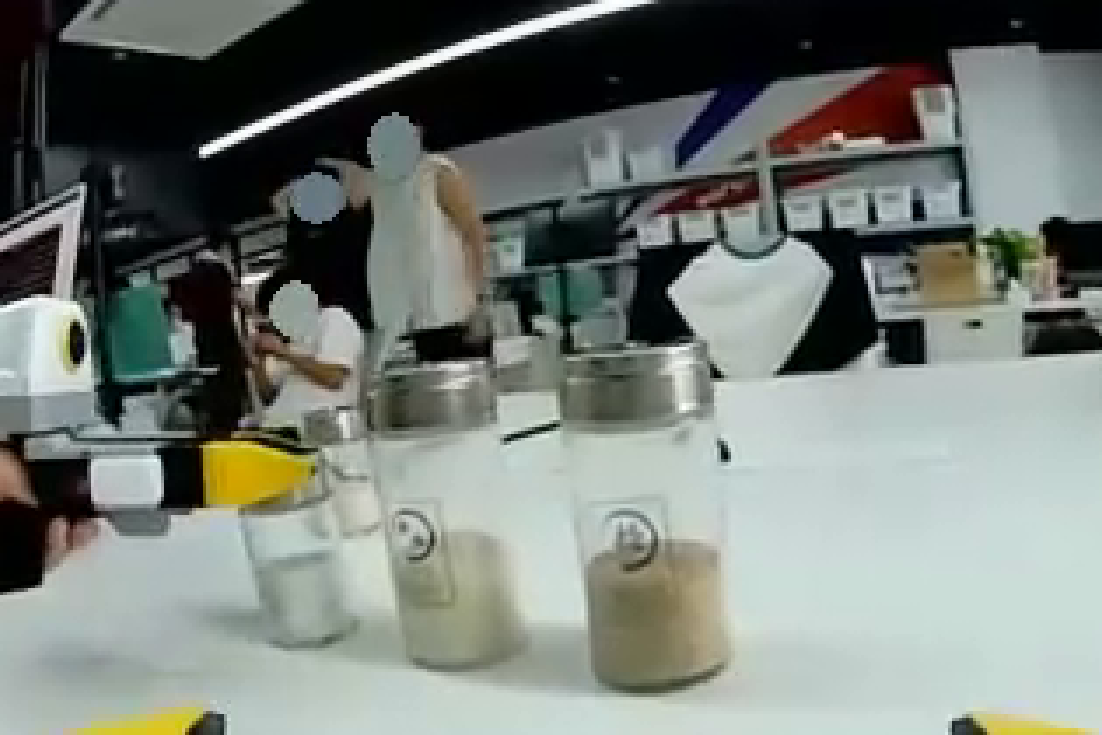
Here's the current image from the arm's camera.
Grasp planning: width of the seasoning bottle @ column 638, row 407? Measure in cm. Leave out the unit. 5.0
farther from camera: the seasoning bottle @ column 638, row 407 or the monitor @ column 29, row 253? monitor
